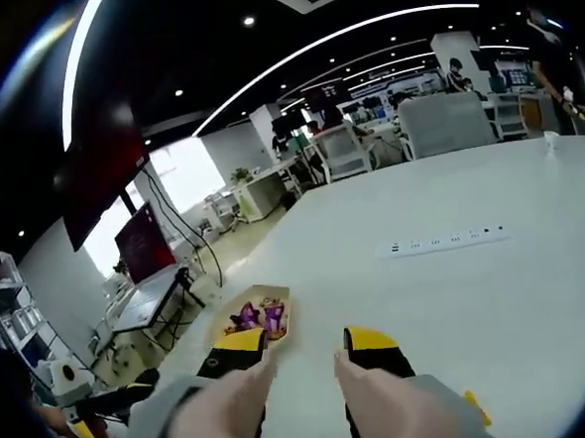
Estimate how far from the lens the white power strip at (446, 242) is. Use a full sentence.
The range from the camera to the white power strip at (446, 242) is 31.4 centimetres.
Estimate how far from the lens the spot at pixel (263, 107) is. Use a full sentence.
The range from the camera to the spot at pixel (263, 107) is 542.6 centimetres.
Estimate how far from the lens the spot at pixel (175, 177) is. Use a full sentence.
The range from the camera to the spot at pixel (175, 177) is 441.9 centimetres.
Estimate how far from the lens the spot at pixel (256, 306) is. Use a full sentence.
The range from the camera to the spot at pixel (256, 306) is 42.3 centimetres.
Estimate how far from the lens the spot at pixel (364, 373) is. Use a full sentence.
The range from the camera to the spot at pixel (364, 373) is 5.9 centimetres.
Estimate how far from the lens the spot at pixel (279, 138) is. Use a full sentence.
The range from the camera to the spot at pixel (279, 138) is 402.1 centimetres.
